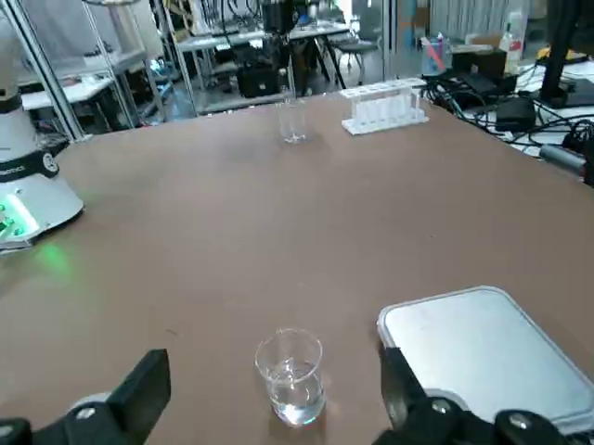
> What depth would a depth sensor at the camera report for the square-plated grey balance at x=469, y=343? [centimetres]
33.5 cm.
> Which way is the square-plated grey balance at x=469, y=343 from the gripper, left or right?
Right.
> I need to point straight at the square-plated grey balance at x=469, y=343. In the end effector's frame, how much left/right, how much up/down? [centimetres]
Right 16.8 cm and down 7.8 cm.
